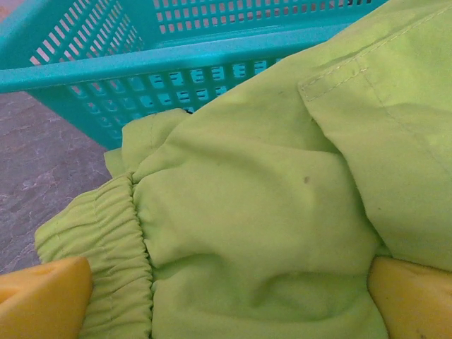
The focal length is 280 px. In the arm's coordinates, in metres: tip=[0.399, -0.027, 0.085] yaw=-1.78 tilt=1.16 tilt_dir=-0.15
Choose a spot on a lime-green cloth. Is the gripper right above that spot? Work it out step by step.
Lime-green cloth: pixel (247, 212)
Going straight down, the gripper lands at: (230, 271)
Gap right in the picture ≈ 0.008 m
Gap up in the picture ≈ 0.011 m
Picture right, in the arm's axes = (cos(yaw), sin(yaw)) = (cos(-1.78), sin(-1.78)) = (-0.208, -0.978)
Picture up, in the arm's axes = (-sin(yaw), cos(yaw)) = (0.978, -0.208)
Move = gap right · picture right + gap up · picture up = 0.008 · (-0.208, -0.978) + 0.011 · (0.978, -0.208) = (0.009, -0.010) m
New position = tip + move = (0.399, -0.027) + (0.009, -0.010) = (0.408, -0.037) m
Length of the move = √(0.009² + (-0.010)²) = 0.013 m
Lined up (within 0.02 m)? 0.013 < 0.02, so yes
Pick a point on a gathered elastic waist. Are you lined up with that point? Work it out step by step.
Gathered elastic waist: pixel (99, 236)
Going straight down, the gripper lands at: (230, 271)
Gap right in the picture ≈ -0.044 m
Gap up in the picture ≈ 0.010 m
Picture right, in the arm's axes = (cos(yaw), sin(yaw)) = (cos(-1.78), sin(-1.78)) = (-0.208, -0.978)
Picture up, in the arm's axes = (-sin(yaw), cos(yaw)) = (0.978, -0.208)
Move = gap right · picture right + gap up · picture up = -0.044 · (-0.208, -0.978) + 0.010 · (0.978, -0.208) = (0.019, 0.041) m
New position = tip + move = (0.399, -0.027) + (0.019, 0.041) = (0.418, 0.014) m
Length of the move = √(0.019² + 0.041²) = 0.045 m
Lined up (within 0.02 m)? 0.045 ≥ 0.02, so no
